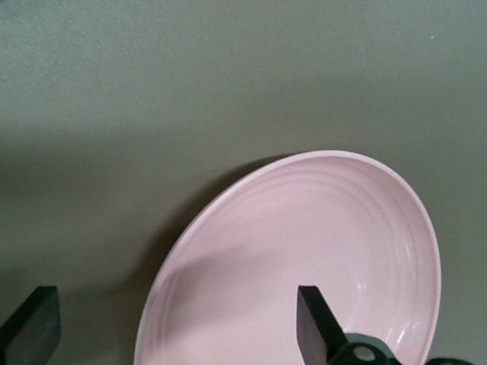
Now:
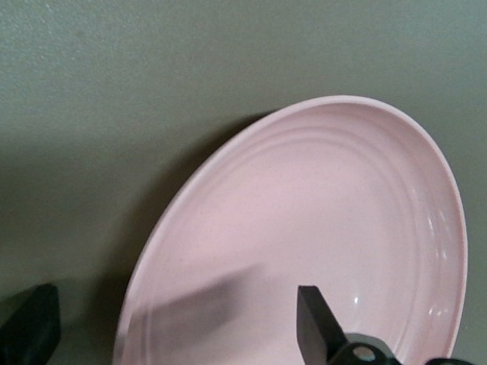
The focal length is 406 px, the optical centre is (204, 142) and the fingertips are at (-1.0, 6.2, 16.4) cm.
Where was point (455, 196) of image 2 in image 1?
[429, 230]
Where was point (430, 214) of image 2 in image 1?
[407, 240]
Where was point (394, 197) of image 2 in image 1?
[378, 227]
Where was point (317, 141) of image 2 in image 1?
[314, 182]
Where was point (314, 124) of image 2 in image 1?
[311, 169]
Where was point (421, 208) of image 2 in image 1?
[400, 234]
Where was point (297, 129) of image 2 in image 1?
[296, 174]
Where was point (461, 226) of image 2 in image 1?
[435, 254]
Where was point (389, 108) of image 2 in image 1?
[374, 163]
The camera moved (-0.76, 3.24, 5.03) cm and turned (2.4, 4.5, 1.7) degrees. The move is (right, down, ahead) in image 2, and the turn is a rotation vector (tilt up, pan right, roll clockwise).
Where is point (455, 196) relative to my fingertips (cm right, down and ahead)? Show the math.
In image 1: (429, 230)
Lens distortion: small
With the camera's turn undone = (429, 230) rotated by (-2.4, -4.5, -1.7) degrees = (393, 238)
Disparity in x = 393 - 455 = -62 px
Pixels from centre = 393 - 204 = 189 px
Depth = (focal length * move right - pixels from centre * move ahead) / disparity = (406 * (-0.76) - 189 * 5.03) / (-62) = (-308.56 - 950.67) / (-62) = -1259.23 / (-62) = 20.3 cm
Right of the camera ≈ 12.7 cm
Down from the camera ≈ 2.8 cm
From the fingertips = (right, down, depth) - fingertips = (12.7, 2.8, 20.3) - (-1.0, 6.2, 16.4) = (13.7, -3.4, 3.9) cm
Would the fingertips close on that exact spot? no
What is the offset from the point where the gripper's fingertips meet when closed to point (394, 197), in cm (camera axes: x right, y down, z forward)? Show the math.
In image 1: (378, 227)
Lens distortion: small
With the camera's turn undone = (378, 227) rotated by (-2.4, -4.5, -1.7) degrees = (345, 237)
Disparity in x = 345 - 394 = -49 px
Pixels from centre = 345 - 204 = 141 px
Depth = (focal length * move right - pixels from centre * move ahead) / disparity = (406 * (-0.76) - 141 * 5.03) / (-49) = (-308.56 - 709.23) / (-49) = -1017.79 / (-49) = 20.8 cm
Right of the camera = (x - centre x) * depth / focal length = (394 - 204) * 20.8 / 406 = 9.7 cm
Down from the camera = (y - centre y) * depth / focal length = (197 - 142) * 20.8 / 406 = 2.8 cm
From the fingertips = (right, down, depth) - fingertips = (9.7, 2.8, 20.8) - (-1.0, 6.2, 16.4) = (10.7, -3.4, 4.4) cm
Would the fingertips close on that exact spot? no
